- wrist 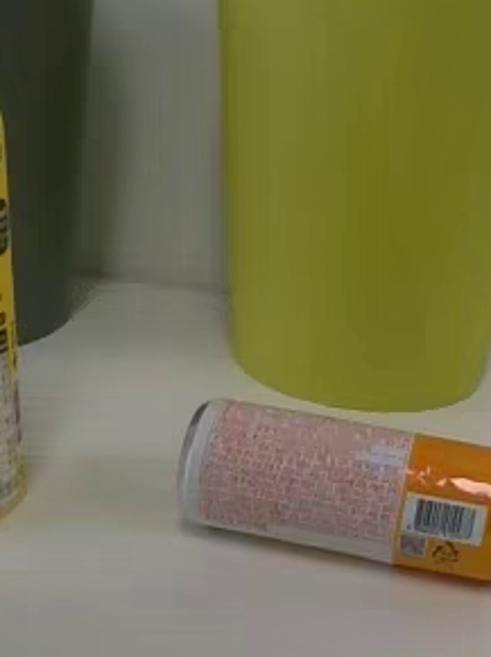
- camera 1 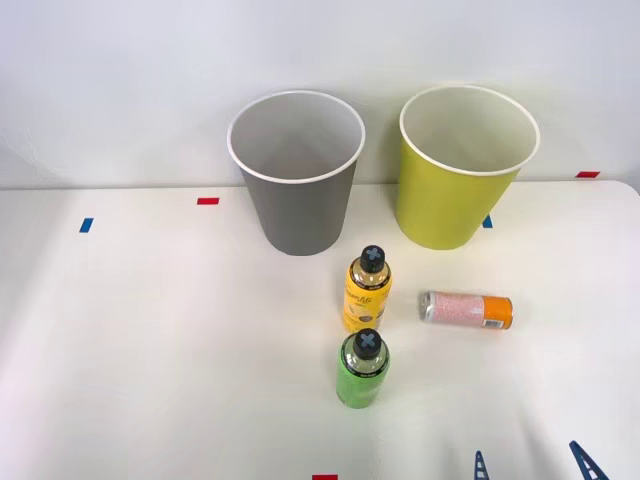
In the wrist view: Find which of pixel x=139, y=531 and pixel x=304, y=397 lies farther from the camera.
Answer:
I'd go with pixel x=304, y=397.
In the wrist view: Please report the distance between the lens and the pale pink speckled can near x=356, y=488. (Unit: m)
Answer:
Its depth is about 0.328 m.
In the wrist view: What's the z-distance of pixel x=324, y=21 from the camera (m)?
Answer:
Pixel x=324, y=21 sits about 0.422 m away.
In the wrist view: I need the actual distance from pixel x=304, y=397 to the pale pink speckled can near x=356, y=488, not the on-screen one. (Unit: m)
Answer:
Approximately 0.173 m.
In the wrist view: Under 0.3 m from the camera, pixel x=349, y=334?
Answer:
No.
